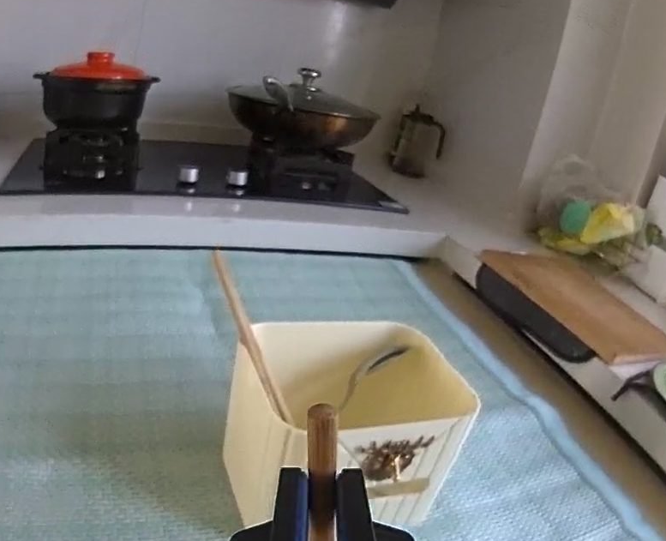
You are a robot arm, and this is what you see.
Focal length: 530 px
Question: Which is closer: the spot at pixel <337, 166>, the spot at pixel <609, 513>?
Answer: spot at pixel <609, 513>

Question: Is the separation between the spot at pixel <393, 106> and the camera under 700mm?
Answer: No.

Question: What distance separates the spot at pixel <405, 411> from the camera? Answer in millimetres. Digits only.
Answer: 431

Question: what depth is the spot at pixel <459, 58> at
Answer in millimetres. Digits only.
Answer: 1288

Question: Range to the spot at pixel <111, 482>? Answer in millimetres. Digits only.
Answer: 371

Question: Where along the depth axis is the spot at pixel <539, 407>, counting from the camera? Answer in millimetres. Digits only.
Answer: 600

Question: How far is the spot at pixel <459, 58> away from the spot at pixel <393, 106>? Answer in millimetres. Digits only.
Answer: 239

